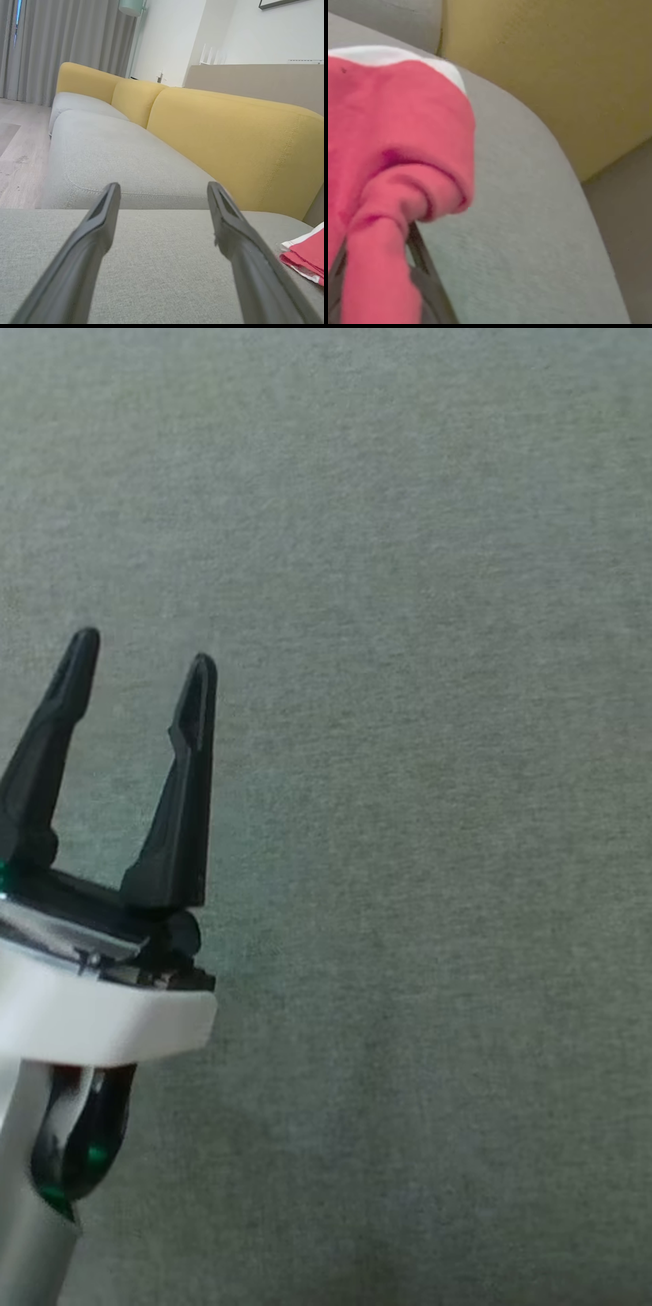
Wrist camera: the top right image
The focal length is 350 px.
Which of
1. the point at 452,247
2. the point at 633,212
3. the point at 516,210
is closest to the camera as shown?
the point at 452,247

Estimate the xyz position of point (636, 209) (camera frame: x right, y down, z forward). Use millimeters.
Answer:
(204, 72, 584)

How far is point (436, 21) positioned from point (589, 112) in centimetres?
22.4

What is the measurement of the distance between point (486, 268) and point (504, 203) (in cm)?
6.0

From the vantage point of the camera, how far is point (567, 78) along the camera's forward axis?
45.7cm

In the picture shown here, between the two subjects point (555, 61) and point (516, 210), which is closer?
point (516, 210)

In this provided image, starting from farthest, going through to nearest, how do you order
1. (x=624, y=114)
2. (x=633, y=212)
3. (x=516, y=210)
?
1. (x=633, y=212)
2. (x=624, y=114)
3. (x=516, y=210)

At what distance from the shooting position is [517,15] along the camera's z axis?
0.423 metres

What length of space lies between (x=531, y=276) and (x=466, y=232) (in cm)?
4.9

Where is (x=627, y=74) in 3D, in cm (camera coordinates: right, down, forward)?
(14.8, -9.6, 46.6)

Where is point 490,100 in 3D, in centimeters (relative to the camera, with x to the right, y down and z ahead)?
(-0.1, -5.7, 35.3)

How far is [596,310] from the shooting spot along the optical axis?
0.803 feet

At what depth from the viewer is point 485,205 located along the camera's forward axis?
23.6 centimetres

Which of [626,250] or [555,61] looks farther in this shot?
[626,250]

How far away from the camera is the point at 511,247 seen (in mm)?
228

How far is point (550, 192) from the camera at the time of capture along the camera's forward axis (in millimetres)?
303

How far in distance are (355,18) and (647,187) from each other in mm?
464

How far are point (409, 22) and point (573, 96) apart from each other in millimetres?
217

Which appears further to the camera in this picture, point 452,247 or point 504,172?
point 504,172

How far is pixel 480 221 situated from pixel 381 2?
12.43 inches

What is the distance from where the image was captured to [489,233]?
0.732 ft

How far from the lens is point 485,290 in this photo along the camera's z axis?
19.3 cm

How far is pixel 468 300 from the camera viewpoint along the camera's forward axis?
7.13 inches
